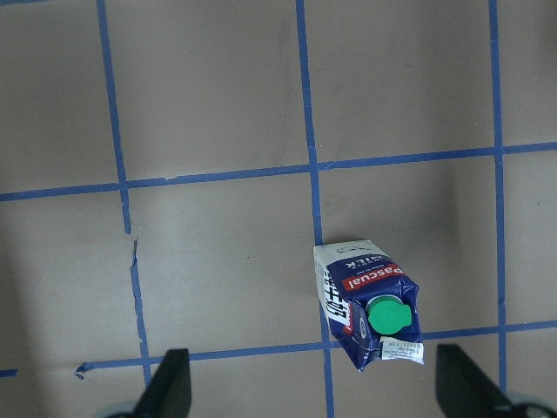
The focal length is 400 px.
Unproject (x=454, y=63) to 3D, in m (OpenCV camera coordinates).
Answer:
(0.217, -0.182, 0.504)

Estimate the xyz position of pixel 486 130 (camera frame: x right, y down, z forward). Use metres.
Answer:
(0.263, -0.100, 0.514)

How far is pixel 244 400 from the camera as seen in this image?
1.831 ft

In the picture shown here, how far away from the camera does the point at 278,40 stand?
0.500 m

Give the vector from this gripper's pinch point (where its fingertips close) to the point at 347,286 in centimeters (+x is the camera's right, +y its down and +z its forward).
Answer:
(4.9, 1.2, 20.3)

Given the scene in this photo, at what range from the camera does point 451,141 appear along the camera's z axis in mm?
516

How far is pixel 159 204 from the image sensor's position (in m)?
0.525

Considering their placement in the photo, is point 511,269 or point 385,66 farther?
point 511,269

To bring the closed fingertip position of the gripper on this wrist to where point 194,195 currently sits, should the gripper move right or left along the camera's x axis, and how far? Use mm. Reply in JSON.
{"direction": "left", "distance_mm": 123}

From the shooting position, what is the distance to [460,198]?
0.525m

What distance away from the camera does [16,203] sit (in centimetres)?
52.4

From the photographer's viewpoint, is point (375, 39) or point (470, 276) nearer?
point (375, 39)

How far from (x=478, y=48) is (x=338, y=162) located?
0.727ft

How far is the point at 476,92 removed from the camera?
50.9cm

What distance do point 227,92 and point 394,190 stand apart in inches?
9.70

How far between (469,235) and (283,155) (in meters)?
0.266

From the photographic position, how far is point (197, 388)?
1.823 feet

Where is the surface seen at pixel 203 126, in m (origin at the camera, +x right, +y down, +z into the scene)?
(-0.098, -0.104, 0.512)

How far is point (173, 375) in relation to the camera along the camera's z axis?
0.125 meters

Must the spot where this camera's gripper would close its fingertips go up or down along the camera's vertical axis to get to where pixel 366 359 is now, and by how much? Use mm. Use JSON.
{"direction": "down", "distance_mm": 69}

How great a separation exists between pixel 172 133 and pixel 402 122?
0.291 metres

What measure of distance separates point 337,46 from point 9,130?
0.428 meters

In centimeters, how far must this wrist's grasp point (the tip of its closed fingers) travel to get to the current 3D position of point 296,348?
41.1

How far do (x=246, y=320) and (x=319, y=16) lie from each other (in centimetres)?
40.0
